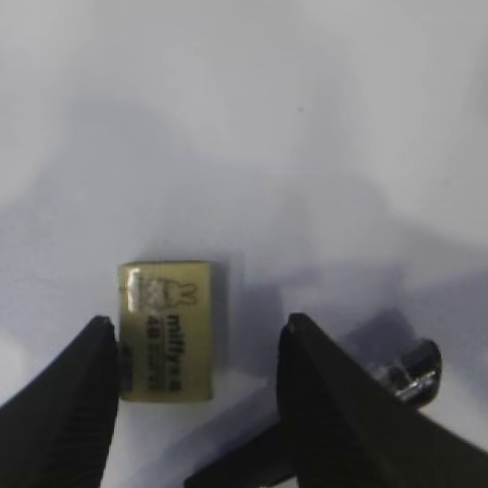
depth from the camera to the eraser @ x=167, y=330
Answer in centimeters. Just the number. 11.4
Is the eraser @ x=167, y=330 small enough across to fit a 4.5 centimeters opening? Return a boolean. True
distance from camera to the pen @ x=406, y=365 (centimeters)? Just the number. 11.4
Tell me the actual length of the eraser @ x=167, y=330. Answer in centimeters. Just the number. 3.2
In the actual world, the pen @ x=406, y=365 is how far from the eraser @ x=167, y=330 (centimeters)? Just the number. 5.5
